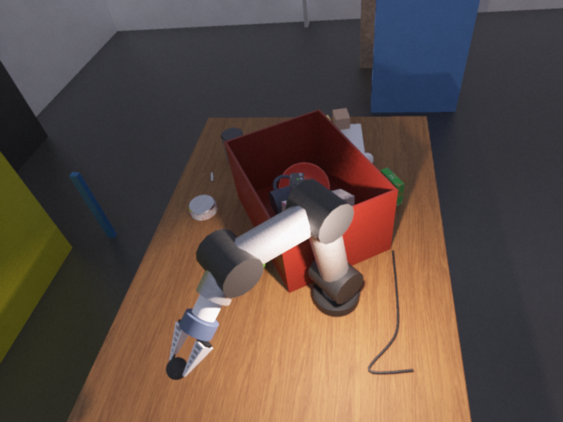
Q1. Work out whether the box at pixel (x=341, y=118) or the can at pixel (x=203, y=207) is the more distant one.
a) the box
b) the can
A1. a

Q2. The spot at (x=356, y=186) vs the spot at (x=330, y=242): is the first one farther from the camera?
a) Yes
b) No
A2. a

Q3. Next: the spot at (x=298, y=330) or the spot at (x=462, y=389), which is closer to the camera?
a) the spot at (x=298, y=330)
b) the spot at (x=462, y=389)
A3. b

